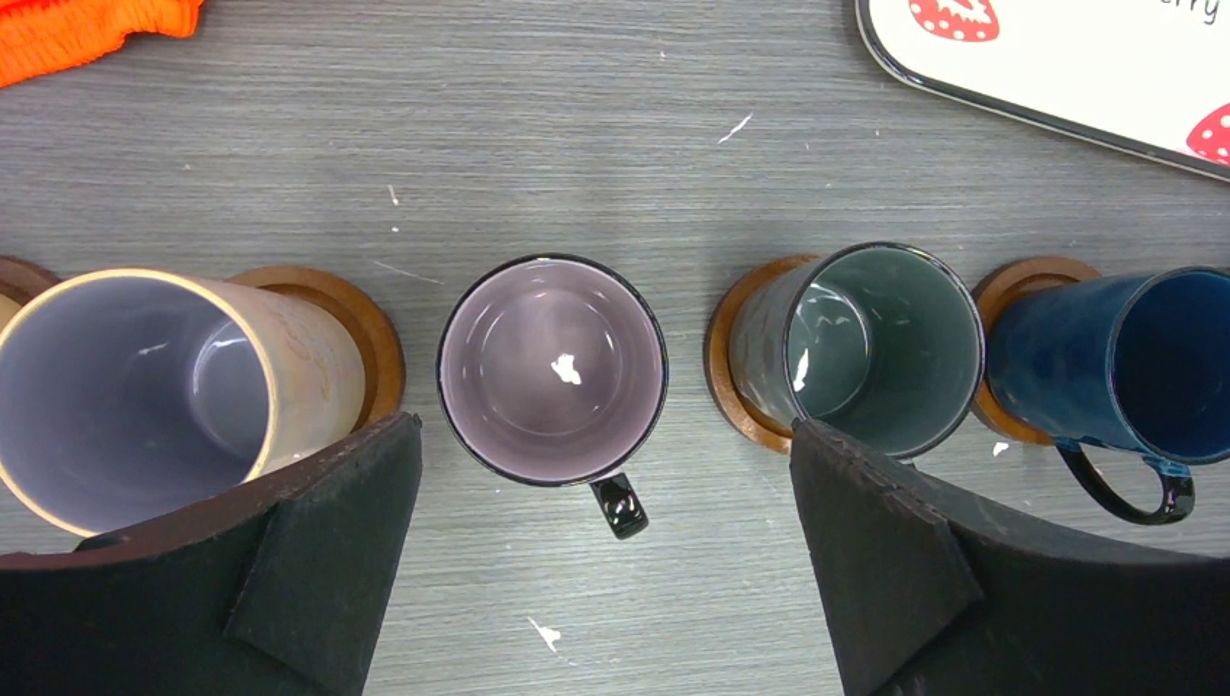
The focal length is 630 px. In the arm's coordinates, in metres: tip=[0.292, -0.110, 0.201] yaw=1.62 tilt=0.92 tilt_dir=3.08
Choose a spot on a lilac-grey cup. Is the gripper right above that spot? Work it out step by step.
Lilac-grey cup: pixel (553, 347)
Where the gripper would land: (562, 400)
Error right in the picture ≈ -0.005 m
Error up in the picture ≈ 0.028 m
Picture right, in the arm's axes = (cos(yaw), sin(yaw)) = (cos(1.62), sin(1.62)) = (-0.049, 0.999)
Picture up, in the arm's axes = (-sin(yaw), cos(yaw)) = (-0.999, -0.049)
Move = error right · picture right + error up · picture up = -0.005 · (-0.049, 0.999) + 0.028 · (-0.999, -0.049) = (-0.028, -0.006) m
New position = tip + move = (0.292, -0.110) + (-0.028, -0.006) = (0.264, -0.116) m
Distance to move = √((-0.028)² + (-0.006)²) = 0.029 m
Lined up (within 0.02 m)? 0.029 ≥ 0.02, so no
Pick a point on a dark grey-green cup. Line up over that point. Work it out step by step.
Dark grey-green cup: pixel (856, 334)
Where the gripper would land: (562, 400)
Error right in the picture ≈ 0.162 m
Error up in the picture ≈ 0.035 m
Picture right, in the arm's axes = (cos(yaw), sin(yaw)) = (cos(1.62), sin(1.62)) = (-0.049, 0.999)
Picture up, in the arm's axes = (-sin(yaw), cos(yaw)) = (-0.999, -0.049)
Move = error right · picture right + error up · picture up = 0.162 · (-0.049, 0.999) + 0.035 · (-0.999, -0.049) = (-0.043, 0.160) m
New position = tip + move = (0.292, -0.110) + (-0.043, 0.160) = (0.249, 0.050) m
Distance to move = √((-0.043)² + 0.160²) = 0.166 m
Lined up to begin with (within 0.02 m)? 0.166 ≥ 0.02, so no
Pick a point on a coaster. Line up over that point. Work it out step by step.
Coaster: pixel (1027, 276)
Where the gripper would land: (562, 400)
Error right in the picture ≈ 0.265 m
Error up in the picture ≈ 0.069 m
Picture right, in the arm's axes = (cos(yaw), sin(yaw)) = (cos(1.62), sin(1.62)) = (-0.049, 0.999)
Picture up, in the arm's axes = (-sin(yaw), cos(yaw)) = (-0.999, -0.049)
Move = error right · picture right + error up · picture up = 0.265 · (-0.049, 0.999) + 0.069 · (-0.999, -0.049) = (-0.082, 0.261) m
New position = tip + move = (0.292, -0.110) + (-0.082, 0.261) = (0.210, 0.151) m
Distance to move = √((-0.082)² + 0.261²) = 0.274 m
Lined up to begin with (within 0.02 m)? 0.274 ≥ 0.02, so no
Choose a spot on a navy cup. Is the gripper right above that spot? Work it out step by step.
Navy cup: pixel (1108, 348)
Where the gripper would land: (562, 400)
Error right in the picture ≈ 0.234 m
Error up in the picture ≈ 0.023 m
Picture right, in the arm's axes = (cos(yaw), sin(yaw)) = (cos(1.62), sin(1.62)) = (-0.049, 0.999)
Picture up, in the arm's axes = (-sin(yaw), cos(yaw)) = (-0.999, -0.049)
Move = error right · picture right + error up · picture up = 0.234 · (-0.049, 0.999) + 0.023 · (-0.999, -0.049) = (-0.034, 0.233) m
New position = tip + move = (0.292, -0.110) + (-0.034, 0.233) = (0.258, 0.123) m
Distance to move = √((-0.034)² + 0.233²) = 0.235 m
Lined up (within 0.02 m)? 0.235 ≥ 0.02, so no
